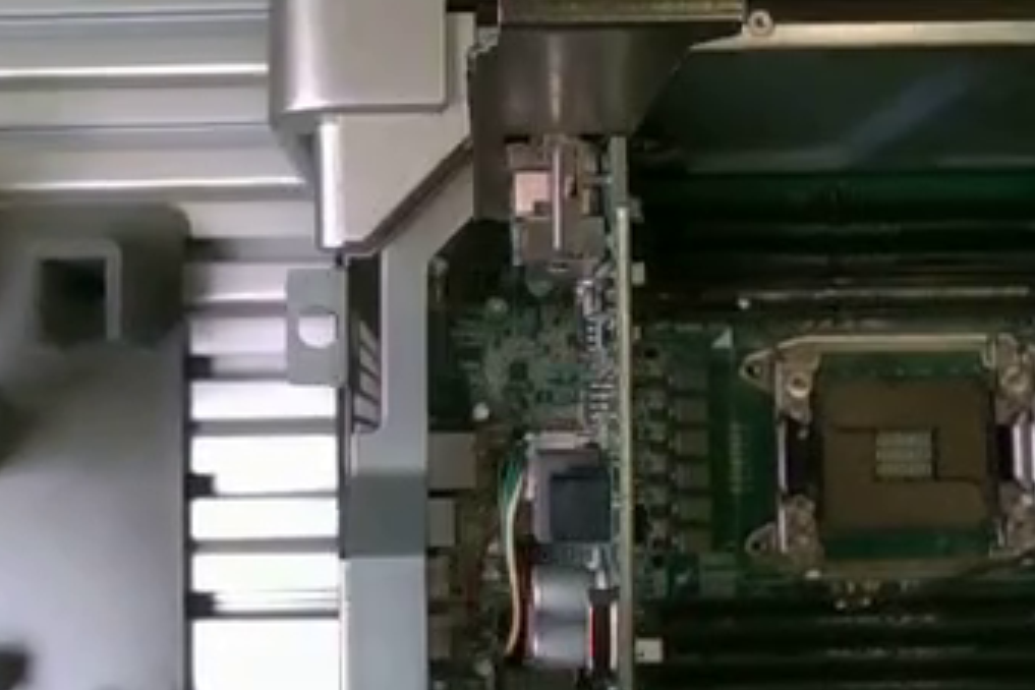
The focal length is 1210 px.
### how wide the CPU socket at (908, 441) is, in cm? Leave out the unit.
8.0

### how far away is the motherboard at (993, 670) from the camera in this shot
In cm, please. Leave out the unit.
37.5

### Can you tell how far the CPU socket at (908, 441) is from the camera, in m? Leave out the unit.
0.382

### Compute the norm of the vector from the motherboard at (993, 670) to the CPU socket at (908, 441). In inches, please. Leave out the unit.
3.0

